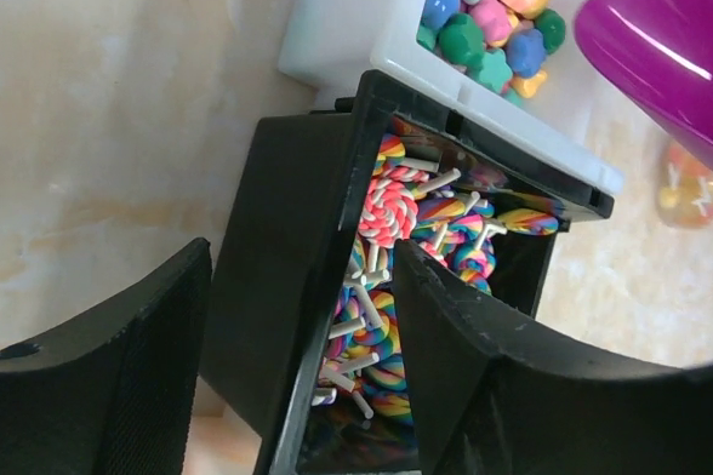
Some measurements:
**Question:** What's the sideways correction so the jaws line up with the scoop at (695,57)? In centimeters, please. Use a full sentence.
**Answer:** Measured sideways from the fingers, the position of the scoop at (695,57) is 16.4 centimeters to the right.

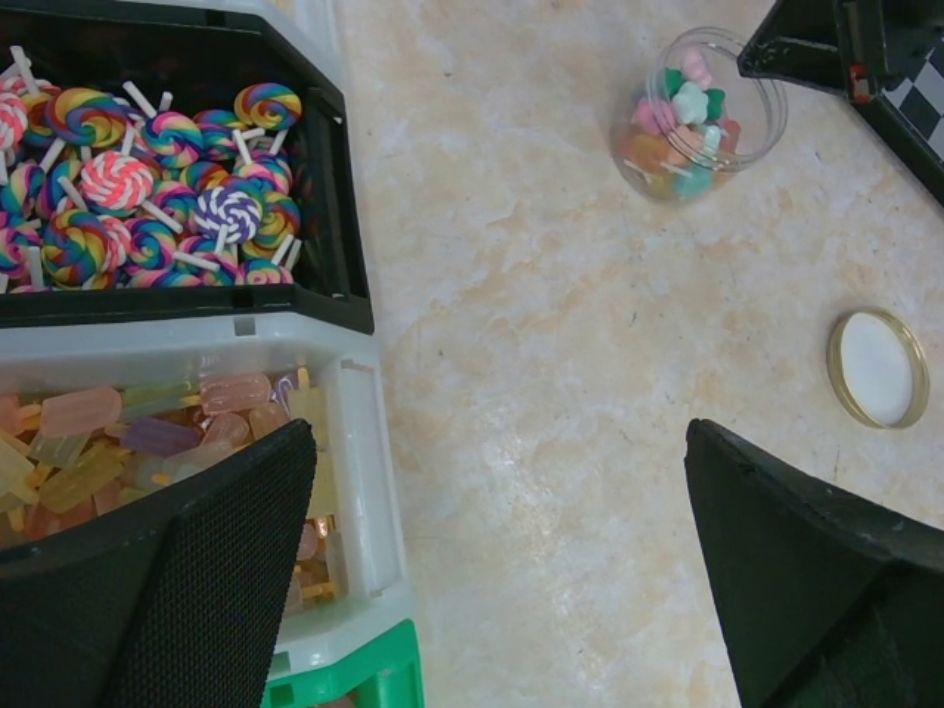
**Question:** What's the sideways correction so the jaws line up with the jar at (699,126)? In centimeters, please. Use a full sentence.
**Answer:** Measured sideways from the fingers, the position of the jar at (699,126) is 11.6 centimeters to the right.

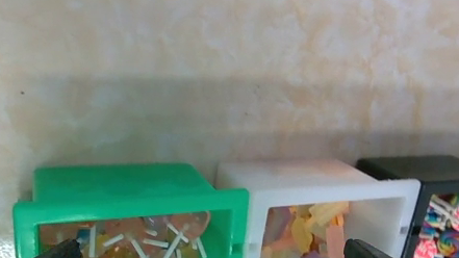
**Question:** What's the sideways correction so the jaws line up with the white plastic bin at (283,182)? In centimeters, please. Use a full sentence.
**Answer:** Measured sideways from the fingers, the position of the white plastic bin at (283,182) is 4.2 centimeters to the right.

